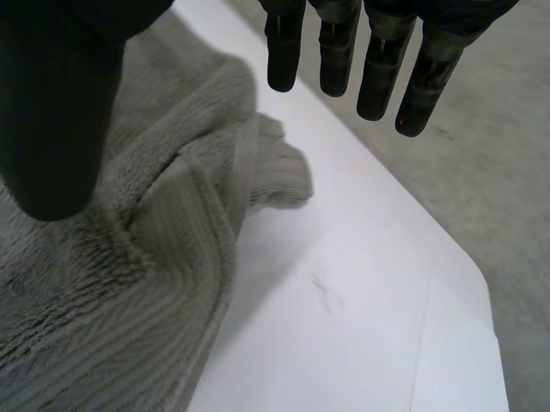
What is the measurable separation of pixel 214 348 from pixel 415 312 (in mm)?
244

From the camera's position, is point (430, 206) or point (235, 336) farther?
point (430, 206)

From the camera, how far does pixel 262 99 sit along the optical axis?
44.9 centimetres

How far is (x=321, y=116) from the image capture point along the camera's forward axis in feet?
1.850

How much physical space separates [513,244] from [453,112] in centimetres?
24.1

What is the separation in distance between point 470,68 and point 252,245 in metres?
0.461

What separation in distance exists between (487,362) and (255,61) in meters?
0.510

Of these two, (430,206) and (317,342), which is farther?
(430,206)

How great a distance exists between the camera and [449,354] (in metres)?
0.340

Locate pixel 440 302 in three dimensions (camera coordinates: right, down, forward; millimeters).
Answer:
(201, 119, 401)

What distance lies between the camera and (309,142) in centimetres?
45.9

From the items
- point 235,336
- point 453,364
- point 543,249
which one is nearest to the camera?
point 235,336

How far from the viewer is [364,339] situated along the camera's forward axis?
0.275m

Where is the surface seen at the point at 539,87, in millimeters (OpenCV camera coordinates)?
(379, -165, 475)

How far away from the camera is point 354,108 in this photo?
602 millimetres

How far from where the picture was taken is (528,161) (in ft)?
1.672

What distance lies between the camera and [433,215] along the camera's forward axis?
1.972ft

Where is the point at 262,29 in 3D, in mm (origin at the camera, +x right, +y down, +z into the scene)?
(-18, -327, 634)

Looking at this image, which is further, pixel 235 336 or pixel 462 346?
pixel 462 346

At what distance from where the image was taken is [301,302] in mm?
256

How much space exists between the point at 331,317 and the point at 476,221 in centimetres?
43.4

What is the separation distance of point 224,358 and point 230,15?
597 mm

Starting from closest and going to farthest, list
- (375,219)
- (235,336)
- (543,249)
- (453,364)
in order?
(235,336), (453,364), (375,219), (543,249)
